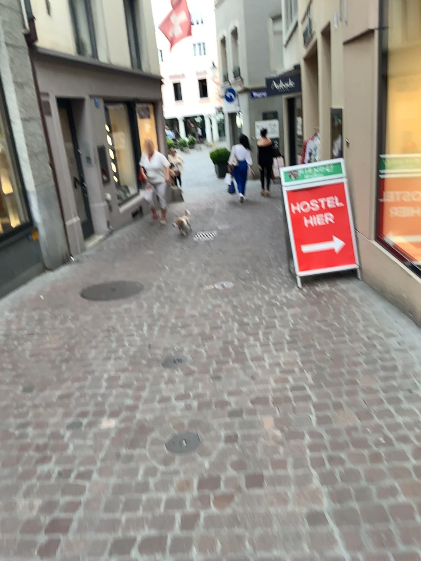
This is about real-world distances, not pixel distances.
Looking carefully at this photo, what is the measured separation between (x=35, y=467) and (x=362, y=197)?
11.4 feet

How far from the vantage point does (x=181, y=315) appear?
4.19 metres

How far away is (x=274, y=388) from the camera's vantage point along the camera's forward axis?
2812 millimetres

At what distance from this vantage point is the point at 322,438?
231 cm

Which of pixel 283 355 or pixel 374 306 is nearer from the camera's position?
pixel 283 355

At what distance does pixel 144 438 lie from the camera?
2.49 m

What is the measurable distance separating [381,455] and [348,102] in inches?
125

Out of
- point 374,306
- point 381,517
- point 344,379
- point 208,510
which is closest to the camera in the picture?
point 381,517

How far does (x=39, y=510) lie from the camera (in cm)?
205

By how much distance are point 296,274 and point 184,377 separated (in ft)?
6.77

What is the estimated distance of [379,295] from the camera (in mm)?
4082

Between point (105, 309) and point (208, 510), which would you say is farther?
point (105, 309)

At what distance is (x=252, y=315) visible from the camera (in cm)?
400

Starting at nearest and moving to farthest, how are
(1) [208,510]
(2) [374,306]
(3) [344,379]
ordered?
(1) [208,510], (3) [344,379], (2) [374,306]

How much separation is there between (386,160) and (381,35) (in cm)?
118

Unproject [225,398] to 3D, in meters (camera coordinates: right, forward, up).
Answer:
(0.10, 2.77, -0.73)

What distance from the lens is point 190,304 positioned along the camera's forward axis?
14.6ft

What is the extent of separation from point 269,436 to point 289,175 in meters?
3.03

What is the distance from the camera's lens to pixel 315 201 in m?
4.68

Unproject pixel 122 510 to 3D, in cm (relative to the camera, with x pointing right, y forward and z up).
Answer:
(-37, 200, -101)

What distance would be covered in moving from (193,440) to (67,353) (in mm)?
1587

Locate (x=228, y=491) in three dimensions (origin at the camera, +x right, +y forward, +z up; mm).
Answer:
(81, 2049, -946)

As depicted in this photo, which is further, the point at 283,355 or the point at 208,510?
the point at 283,355
